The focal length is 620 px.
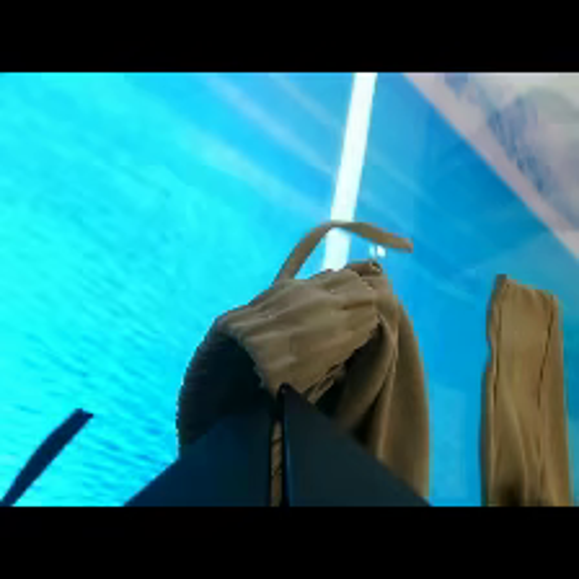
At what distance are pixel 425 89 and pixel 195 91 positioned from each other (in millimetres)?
223

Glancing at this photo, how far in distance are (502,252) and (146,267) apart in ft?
1.148

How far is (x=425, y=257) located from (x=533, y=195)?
19.0 centimetres

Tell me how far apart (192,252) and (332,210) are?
11.4 centimetres

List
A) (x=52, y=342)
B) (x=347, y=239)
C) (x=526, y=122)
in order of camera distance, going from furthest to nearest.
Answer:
(x=526, y=122) > (x=347, y=239) > (x=52, y=342)

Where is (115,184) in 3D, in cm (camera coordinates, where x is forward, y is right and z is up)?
(30.1, -7.5, 5.6)

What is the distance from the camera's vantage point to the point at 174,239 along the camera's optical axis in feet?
1.051

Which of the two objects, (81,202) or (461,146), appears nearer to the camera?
(81,202)

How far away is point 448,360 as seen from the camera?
470mm

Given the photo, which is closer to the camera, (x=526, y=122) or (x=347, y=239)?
(x=347, y=239)

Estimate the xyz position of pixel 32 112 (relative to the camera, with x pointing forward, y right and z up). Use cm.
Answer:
(27.7, -10.6, 8.4)

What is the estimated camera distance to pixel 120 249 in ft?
0.981

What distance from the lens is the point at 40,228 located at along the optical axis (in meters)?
0.274

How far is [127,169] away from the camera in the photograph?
306mm

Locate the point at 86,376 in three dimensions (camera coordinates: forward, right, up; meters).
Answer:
(0.283, -0.084, -0.035)

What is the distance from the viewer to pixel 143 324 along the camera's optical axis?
0.999ft

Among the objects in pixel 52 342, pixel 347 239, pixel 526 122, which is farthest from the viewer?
pixel 526 122

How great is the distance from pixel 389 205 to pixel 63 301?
0.249 m

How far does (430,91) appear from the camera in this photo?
0.487 metres

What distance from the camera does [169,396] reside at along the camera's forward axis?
12.20 inches

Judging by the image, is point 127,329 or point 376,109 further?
point 376,109

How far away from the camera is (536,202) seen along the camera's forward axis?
588 mm

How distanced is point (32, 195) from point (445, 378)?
322 millimetres
